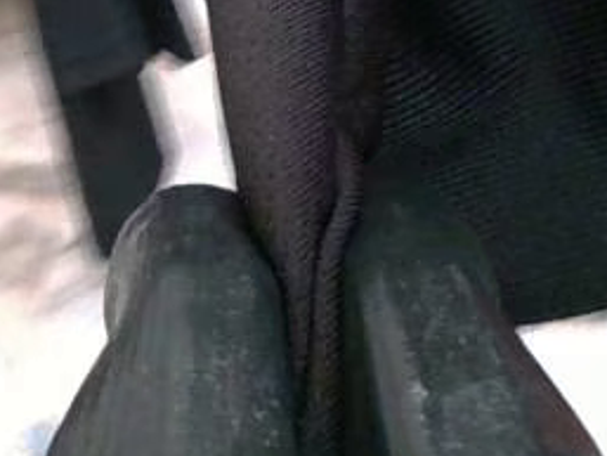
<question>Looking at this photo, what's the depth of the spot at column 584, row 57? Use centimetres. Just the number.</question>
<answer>10.1</answer>
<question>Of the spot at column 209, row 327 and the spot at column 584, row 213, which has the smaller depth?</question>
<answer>spot at column 209, row 327</answer>
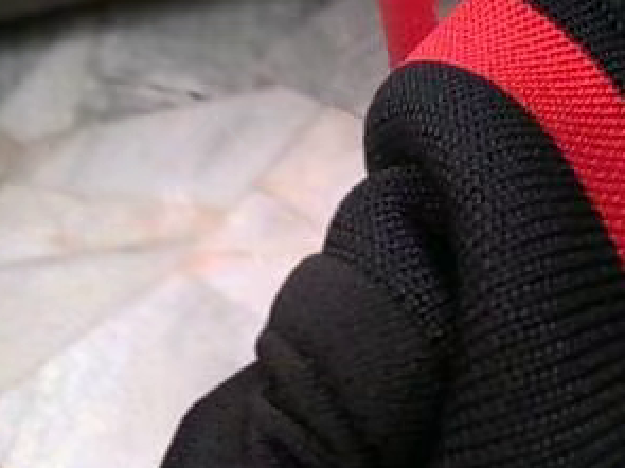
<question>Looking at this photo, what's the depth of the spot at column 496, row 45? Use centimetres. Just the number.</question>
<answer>7.6</answer>
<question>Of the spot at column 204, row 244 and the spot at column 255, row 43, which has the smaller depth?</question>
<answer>spot at column 204, row 244</answer>
